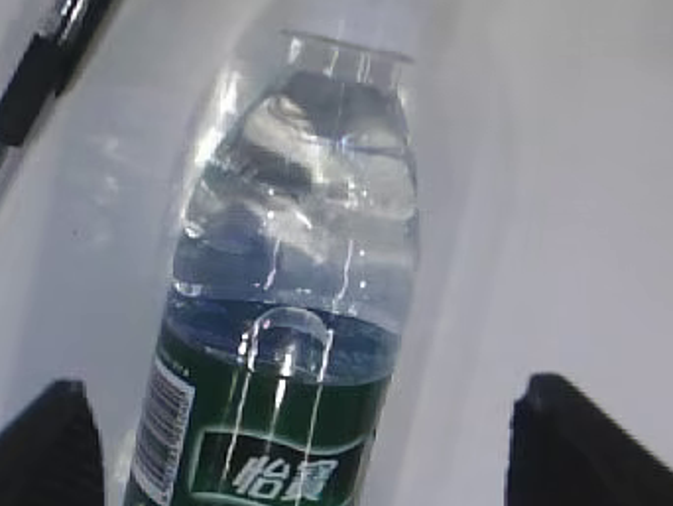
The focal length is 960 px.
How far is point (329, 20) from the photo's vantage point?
217 millimetres

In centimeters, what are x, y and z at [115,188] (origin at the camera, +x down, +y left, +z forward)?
(-1.8, 6.1, 26.4)

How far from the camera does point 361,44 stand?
0.218m

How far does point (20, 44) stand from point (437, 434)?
6.38 inches

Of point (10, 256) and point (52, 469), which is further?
point (10, 256)

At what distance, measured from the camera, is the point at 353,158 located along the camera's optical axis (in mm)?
221

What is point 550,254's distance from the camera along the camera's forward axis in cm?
27.9

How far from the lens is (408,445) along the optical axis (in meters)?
0.291

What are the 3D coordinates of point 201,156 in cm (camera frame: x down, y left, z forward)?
(-2.7, 3.7, 26.4)

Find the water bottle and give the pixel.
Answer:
(276, 418)

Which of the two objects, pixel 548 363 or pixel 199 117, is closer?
pixel 199 117

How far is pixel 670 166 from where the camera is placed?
275 mm

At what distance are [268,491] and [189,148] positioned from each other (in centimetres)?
9.5

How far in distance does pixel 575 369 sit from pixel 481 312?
0.034m

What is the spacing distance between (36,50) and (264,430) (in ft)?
0.371

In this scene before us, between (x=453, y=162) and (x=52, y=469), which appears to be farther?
(x=453, y=162)

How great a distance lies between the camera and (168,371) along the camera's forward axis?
0.760 ft

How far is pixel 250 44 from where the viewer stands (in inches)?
10.14
